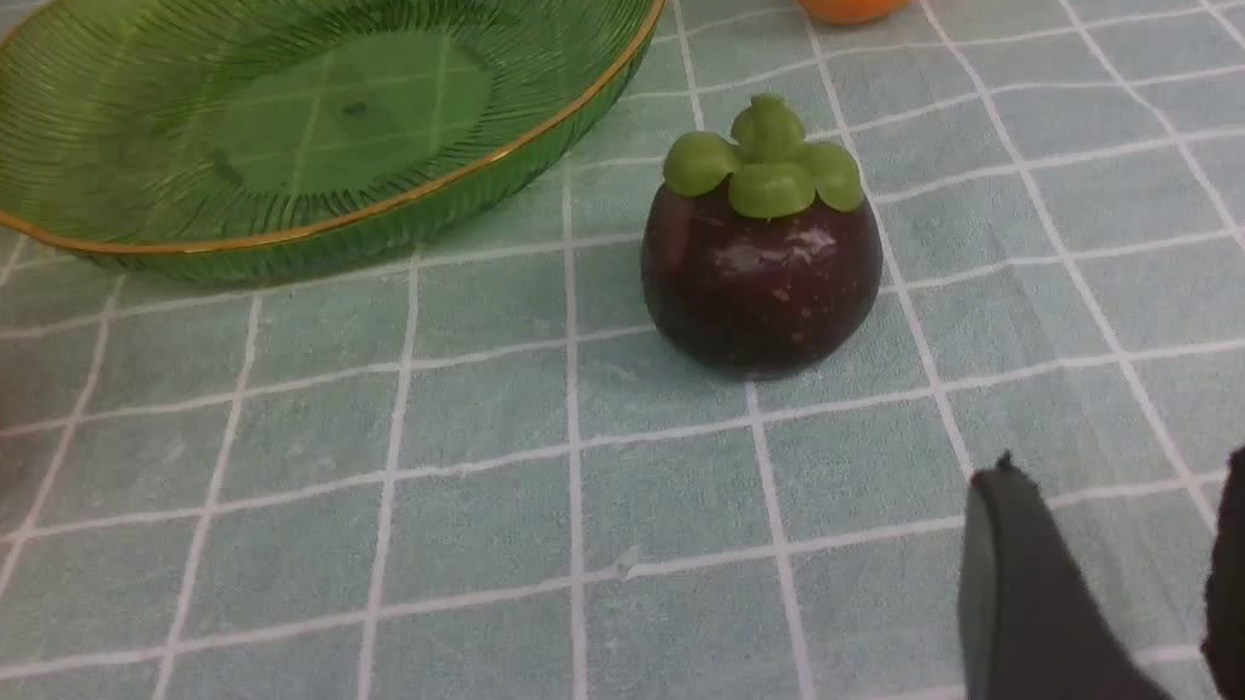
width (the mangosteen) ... 2 inches
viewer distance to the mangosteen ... 10 inches
